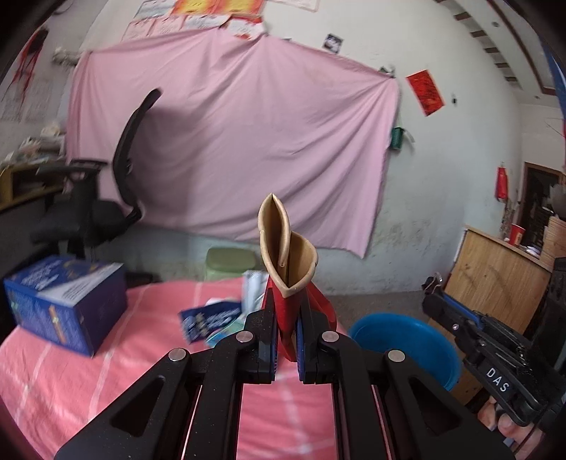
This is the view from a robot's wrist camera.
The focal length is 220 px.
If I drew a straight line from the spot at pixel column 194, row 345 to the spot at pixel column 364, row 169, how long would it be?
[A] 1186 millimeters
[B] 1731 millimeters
A
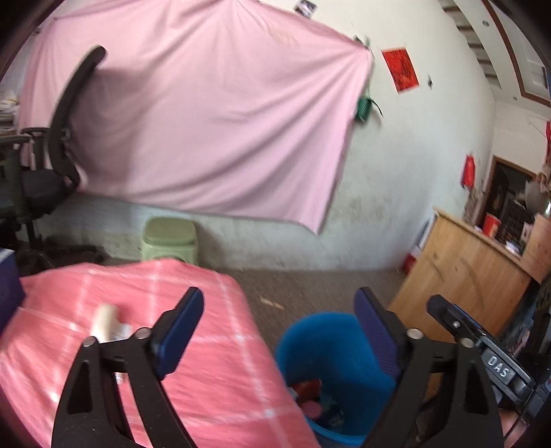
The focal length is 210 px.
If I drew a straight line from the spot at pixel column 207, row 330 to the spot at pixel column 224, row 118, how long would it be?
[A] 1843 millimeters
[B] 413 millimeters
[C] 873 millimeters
C
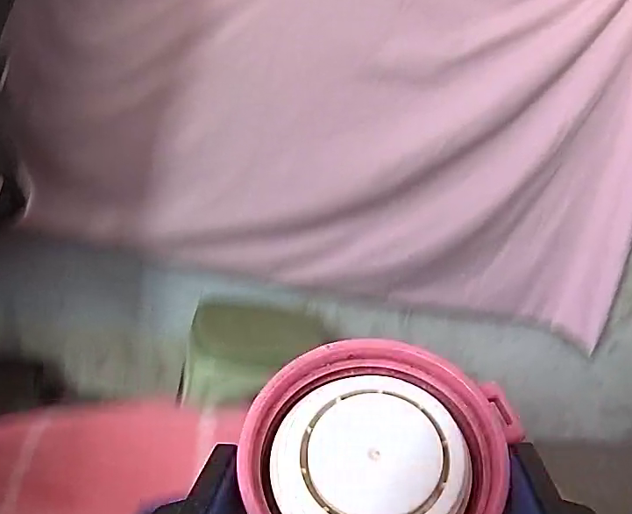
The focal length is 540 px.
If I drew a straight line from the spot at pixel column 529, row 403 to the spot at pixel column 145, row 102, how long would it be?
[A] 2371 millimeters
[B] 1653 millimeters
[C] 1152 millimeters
C
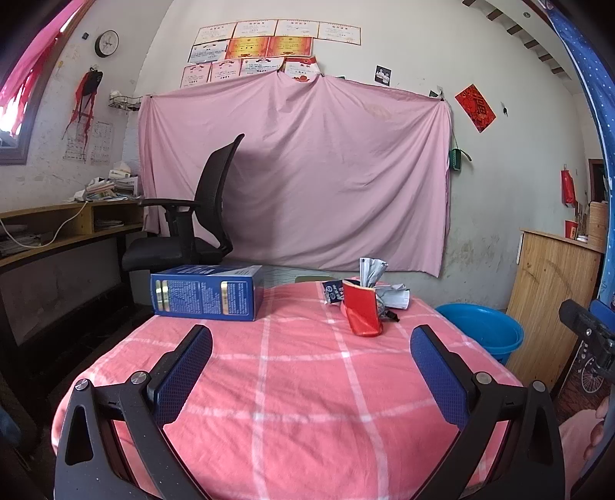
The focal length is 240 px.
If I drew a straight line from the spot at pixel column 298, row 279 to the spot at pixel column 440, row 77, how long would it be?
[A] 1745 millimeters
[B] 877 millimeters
A
